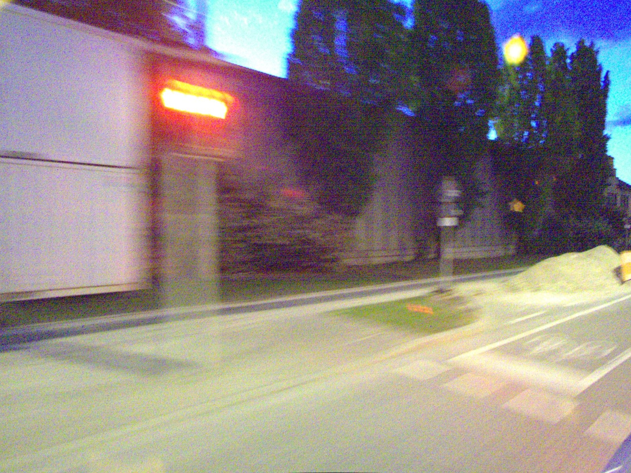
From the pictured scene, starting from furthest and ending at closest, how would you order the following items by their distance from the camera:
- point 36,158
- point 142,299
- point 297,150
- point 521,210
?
1. point 521,210
2. point 297,150
3. point 142,299
4. point 36,158

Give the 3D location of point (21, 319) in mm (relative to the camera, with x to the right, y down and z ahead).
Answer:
(-5103, 1396, 7093)

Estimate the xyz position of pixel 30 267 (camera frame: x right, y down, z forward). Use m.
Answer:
(-5.39, 0.55, 7.73)

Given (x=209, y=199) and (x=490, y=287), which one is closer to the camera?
(x=490, y=287)

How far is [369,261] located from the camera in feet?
64.5

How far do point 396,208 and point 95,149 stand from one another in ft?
50.3

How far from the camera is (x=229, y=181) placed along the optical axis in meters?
12.6

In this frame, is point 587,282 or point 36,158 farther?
point 587,282

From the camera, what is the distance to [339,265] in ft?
56.1

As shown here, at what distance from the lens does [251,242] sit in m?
13.4

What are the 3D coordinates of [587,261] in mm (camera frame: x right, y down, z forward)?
(9184, 798, 12798)

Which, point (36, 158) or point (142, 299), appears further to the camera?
point (142, 299)

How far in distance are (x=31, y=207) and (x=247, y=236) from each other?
6501 millimetres

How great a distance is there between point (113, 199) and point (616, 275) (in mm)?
14564

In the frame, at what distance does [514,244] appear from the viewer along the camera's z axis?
28500 millimetres

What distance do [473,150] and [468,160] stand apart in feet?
2.47

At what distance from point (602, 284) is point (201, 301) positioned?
11.4 m

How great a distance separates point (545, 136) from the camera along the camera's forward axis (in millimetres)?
24388

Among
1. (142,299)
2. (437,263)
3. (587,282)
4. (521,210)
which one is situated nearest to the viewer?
(142,299)

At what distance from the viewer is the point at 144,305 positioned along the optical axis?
8.23 m

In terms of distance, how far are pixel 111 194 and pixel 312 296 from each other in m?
4.96

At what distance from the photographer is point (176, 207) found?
43.9 ft

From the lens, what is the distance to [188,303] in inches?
336
